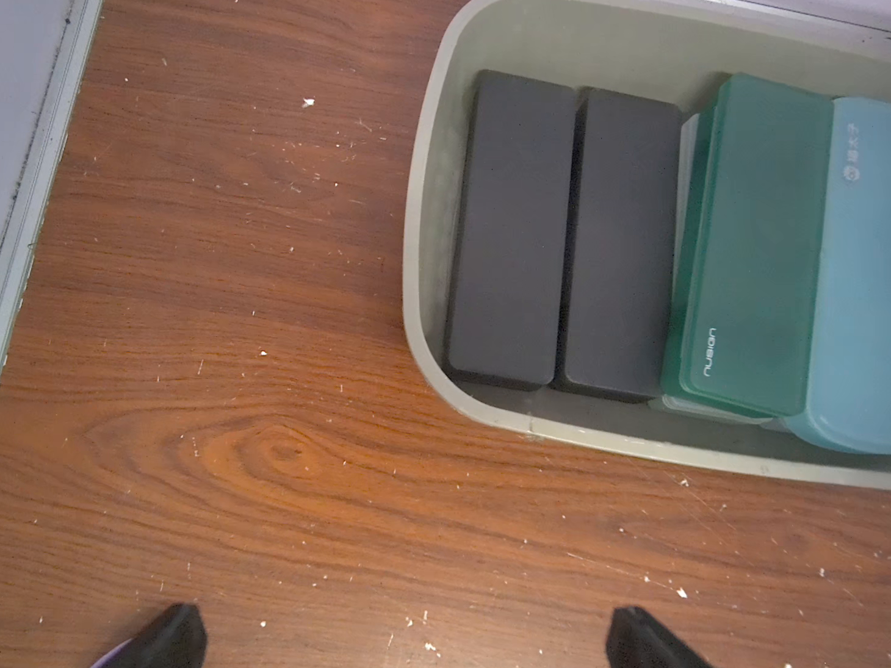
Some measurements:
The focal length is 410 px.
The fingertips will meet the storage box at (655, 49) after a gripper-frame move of 16.6 cm to the right, 14.3 cm up and 26.9 cm forward.
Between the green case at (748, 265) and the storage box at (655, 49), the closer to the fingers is the green case.
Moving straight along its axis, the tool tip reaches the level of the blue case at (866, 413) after 14.4 cm.
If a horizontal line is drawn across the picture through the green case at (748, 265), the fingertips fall below it.
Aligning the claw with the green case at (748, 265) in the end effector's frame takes 20.9 cm to the right and 2.9 cm up.
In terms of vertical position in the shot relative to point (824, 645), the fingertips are further up.
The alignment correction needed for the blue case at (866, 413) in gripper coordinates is 27.5 cm to the right and 4.3 cm down.
